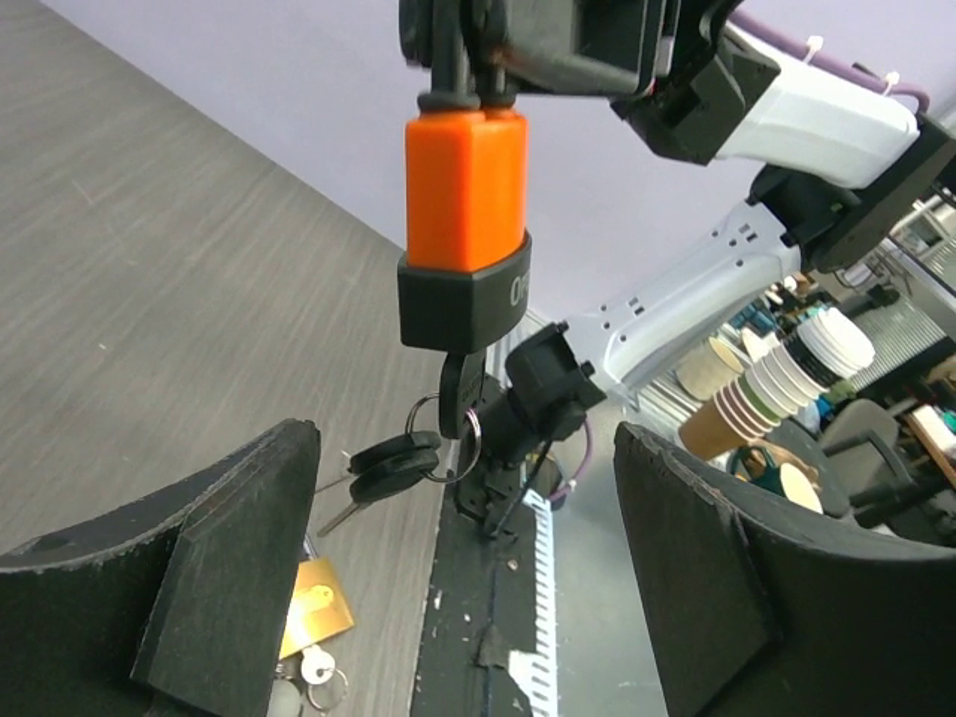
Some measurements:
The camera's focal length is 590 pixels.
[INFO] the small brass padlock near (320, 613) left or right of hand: left
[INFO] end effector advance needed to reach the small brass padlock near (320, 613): 3.3 cm
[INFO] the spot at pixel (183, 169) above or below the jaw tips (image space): above
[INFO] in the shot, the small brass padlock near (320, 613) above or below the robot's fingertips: below
